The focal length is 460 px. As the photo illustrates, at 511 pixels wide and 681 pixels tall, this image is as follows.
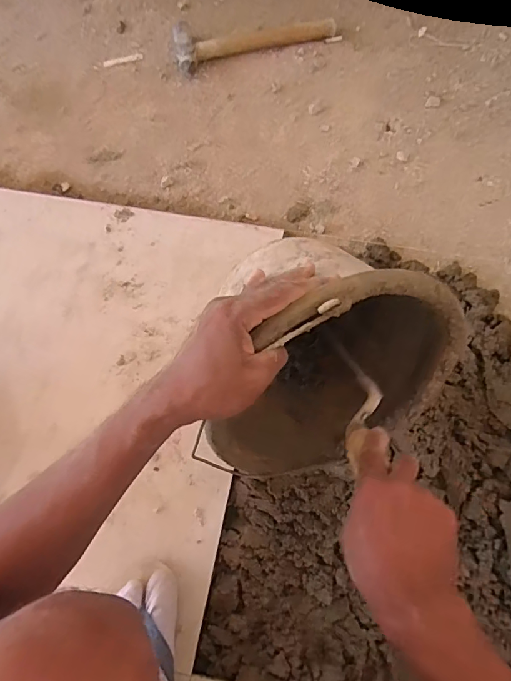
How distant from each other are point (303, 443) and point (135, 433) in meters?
0.247

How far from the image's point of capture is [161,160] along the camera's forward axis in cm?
82.1

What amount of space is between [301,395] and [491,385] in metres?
0.284

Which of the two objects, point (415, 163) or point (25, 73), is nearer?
point (415, 163)

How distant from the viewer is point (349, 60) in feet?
2.836

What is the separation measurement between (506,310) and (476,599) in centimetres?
39.5

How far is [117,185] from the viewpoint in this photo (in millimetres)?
809

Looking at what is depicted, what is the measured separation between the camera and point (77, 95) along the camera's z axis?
34.00 inches

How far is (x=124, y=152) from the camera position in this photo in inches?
32.64

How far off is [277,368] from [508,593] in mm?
454

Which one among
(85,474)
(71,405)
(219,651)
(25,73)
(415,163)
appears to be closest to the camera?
(85,474)

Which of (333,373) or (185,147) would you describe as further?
(185,147)

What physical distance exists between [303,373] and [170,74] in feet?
2.187

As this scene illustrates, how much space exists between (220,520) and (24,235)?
1.751 feet

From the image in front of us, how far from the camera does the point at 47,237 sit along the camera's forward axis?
0.735 metres

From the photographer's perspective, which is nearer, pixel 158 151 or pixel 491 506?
pixel 491 506

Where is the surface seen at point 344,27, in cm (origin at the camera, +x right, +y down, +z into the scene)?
(16.9, -59.4, 88.1)

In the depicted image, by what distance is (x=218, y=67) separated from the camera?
0.873 m

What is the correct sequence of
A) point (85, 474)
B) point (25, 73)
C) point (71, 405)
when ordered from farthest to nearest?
point (25, 73) > point (71, 405) > point (85, 474)

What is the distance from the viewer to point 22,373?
67.0 cm

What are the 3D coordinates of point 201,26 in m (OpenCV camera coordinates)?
(-0.102, -0.593, 0.876)

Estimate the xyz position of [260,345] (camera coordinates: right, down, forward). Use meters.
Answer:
(0.004, 0.004, 0.351)

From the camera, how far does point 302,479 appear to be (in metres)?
0.615
